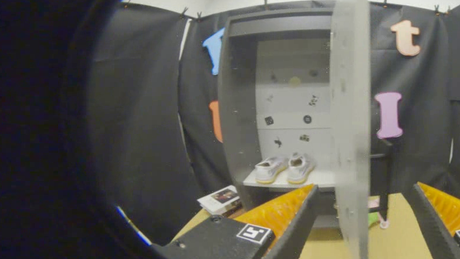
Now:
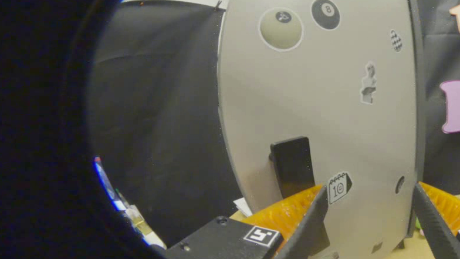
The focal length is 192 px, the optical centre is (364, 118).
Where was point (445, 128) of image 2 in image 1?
[380, 134]
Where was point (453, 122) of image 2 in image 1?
[387, 129]
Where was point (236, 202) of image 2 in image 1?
[200, 200]
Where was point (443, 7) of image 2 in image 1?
[385, 24]
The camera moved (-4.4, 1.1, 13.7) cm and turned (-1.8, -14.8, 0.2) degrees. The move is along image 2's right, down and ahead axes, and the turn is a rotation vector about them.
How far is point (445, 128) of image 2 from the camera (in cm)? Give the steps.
In image 1: (380, 134)
Lens distortion: too large to triangulate
Depth ≈ 95.2 cm
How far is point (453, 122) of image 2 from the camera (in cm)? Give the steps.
In image 1: (387, 129)
Lens distortion: too large to triangulate
Depth ≈ 94.3 cm
